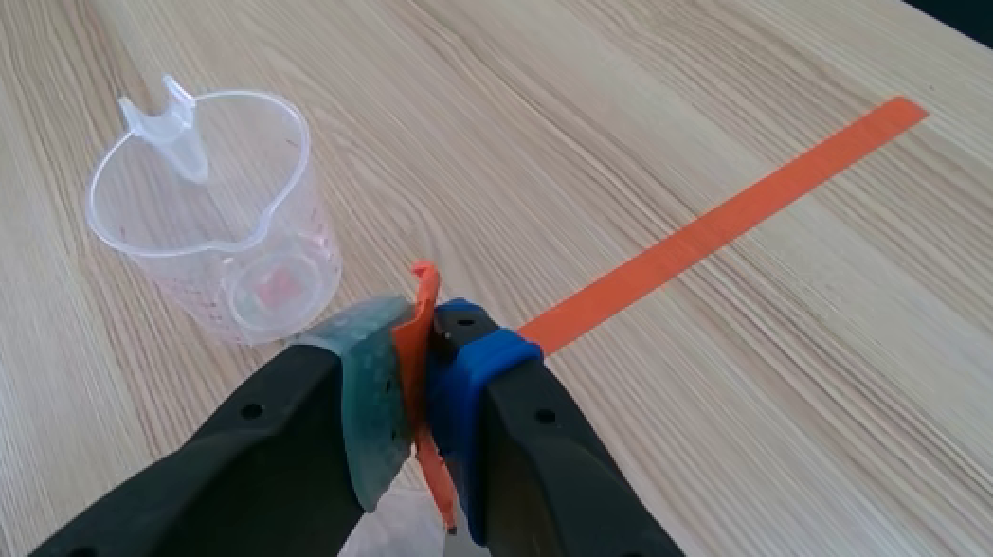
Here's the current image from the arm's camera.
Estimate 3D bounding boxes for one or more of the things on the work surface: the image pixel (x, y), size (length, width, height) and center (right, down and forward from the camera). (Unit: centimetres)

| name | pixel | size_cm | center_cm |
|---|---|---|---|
| clear plastic measuring cup | [213, 196] | [9.5, 9.4, 8.6] | [-11.4, -2.1, 33.0] |

